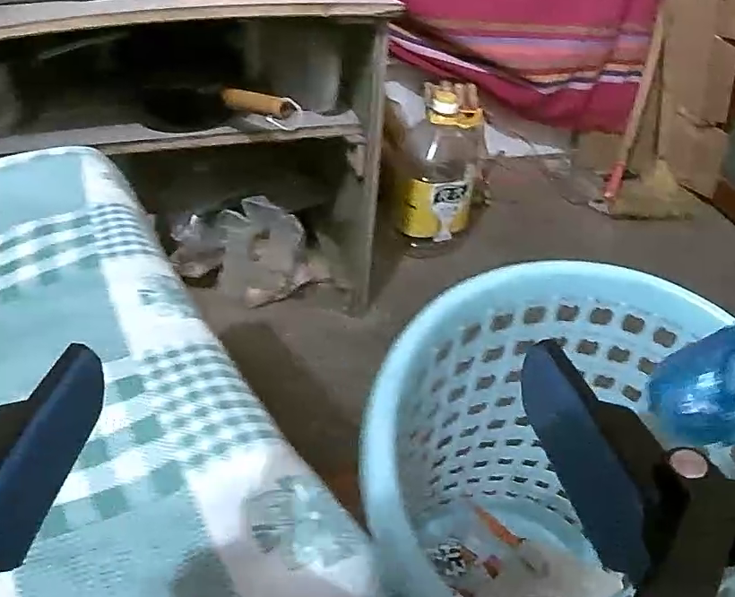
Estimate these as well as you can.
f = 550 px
| the checked tablecloth at column 21, row 274 z-depth | 11.2 inches |
| depth to the oil bottle at column 439, row 175 | 42.5 inches |
| estimated depth of the surface at column 83, row 385 | 3.8 inches |
| spatial distance the oil bottle at column 439, row 175 to the light blue basket at column 497, row 337 | 31.9 inches |
| depth at the light blue basket at column 497, row 337 | 12.5 inches |
| the surface at column 547, row 77 distance from lens | 49.3 inches |
| depth reading for the surface at column 228, row 404 | 9.5 inches |
